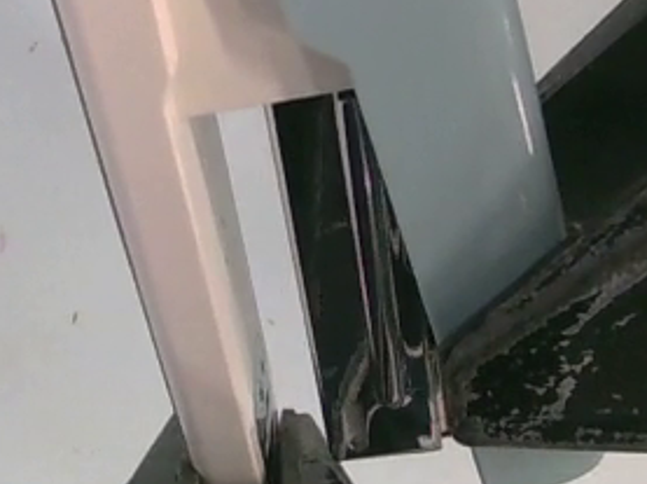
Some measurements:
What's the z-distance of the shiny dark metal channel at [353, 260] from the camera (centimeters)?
10.1
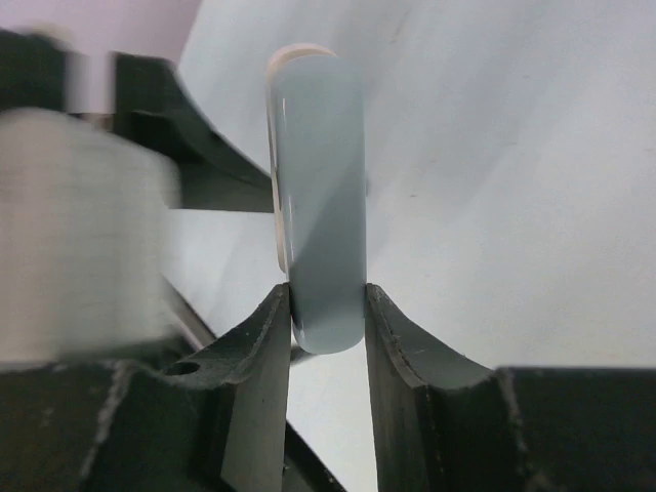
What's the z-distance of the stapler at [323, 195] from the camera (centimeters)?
12.5
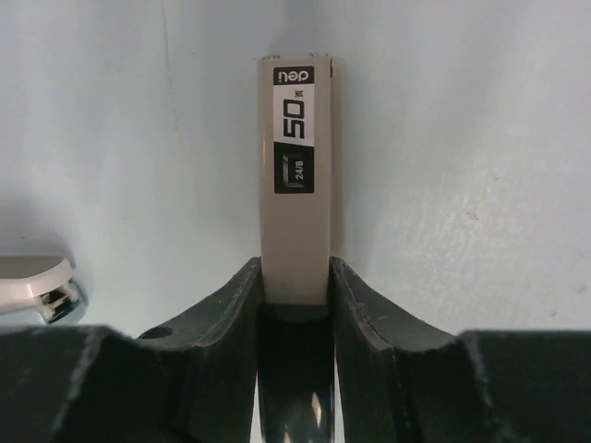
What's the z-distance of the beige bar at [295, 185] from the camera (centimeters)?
12.8
